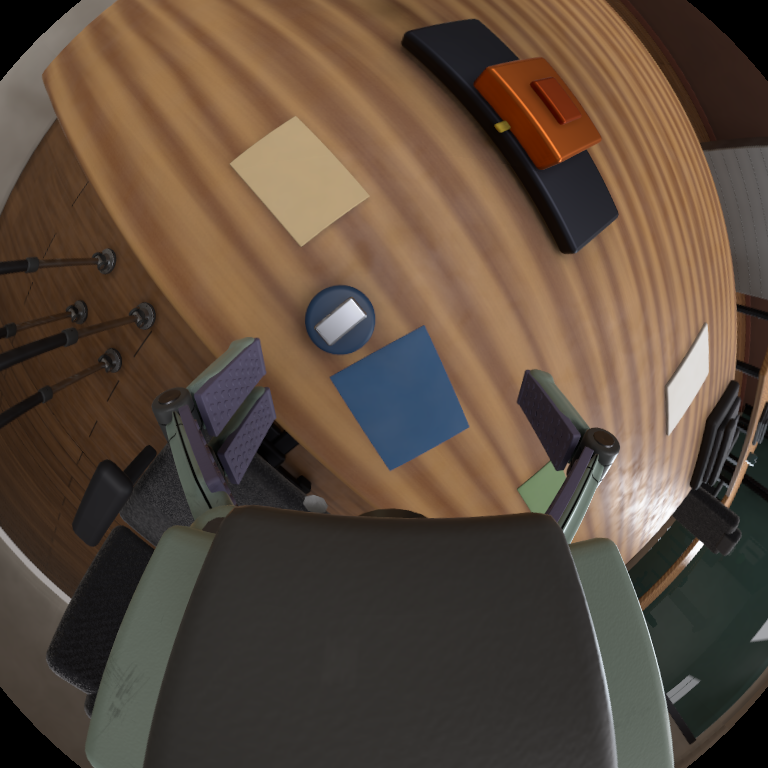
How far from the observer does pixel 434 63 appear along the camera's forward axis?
128mm

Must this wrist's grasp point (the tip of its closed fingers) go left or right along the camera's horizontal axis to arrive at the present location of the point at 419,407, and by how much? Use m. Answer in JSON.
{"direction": "right", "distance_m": 0.024}

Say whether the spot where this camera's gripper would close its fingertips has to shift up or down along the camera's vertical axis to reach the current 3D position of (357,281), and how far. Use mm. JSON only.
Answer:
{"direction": "up", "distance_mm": 70}

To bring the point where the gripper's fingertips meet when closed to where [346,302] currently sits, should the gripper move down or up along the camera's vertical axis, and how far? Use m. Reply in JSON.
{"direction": "up", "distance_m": 0.047}

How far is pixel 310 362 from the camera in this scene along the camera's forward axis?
20.9 centimetres

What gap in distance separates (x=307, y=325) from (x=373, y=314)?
4.1 cm

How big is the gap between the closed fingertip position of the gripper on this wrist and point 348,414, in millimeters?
103

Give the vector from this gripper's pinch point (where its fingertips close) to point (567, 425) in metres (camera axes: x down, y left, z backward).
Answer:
(0.015, -0.060, 0.043)

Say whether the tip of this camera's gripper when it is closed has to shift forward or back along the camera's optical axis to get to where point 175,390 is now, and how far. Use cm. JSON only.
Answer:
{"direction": "back", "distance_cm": 5.1}

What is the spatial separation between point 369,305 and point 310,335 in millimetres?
40

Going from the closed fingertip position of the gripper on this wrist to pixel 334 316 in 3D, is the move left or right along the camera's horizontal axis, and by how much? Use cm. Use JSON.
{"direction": "left", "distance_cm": 3.4}

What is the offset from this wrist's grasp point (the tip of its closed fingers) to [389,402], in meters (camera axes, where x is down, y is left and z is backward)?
(0.015, 0.000, -0.096)

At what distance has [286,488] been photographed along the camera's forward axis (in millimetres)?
559

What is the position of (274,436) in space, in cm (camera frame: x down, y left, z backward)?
(17.8, 37.0, -93.9)

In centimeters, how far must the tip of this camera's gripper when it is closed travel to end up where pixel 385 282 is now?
9.7

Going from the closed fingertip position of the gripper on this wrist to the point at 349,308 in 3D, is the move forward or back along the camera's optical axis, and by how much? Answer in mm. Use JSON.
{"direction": "forward", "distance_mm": 36}

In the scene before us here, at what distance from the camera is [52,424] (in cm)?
79.4

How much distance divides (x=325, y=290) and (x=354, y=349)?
0.041 metres

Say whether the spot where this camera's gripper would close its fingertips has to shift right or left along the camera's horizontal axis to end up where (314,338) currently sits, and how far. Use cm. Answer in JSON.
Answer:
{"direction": "left", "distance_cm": 4.7}

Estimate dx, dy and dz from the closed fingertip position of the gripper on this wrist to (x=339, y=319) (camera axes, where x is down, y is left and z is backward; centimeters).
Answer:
(-3.7, 3.1, -3.7)
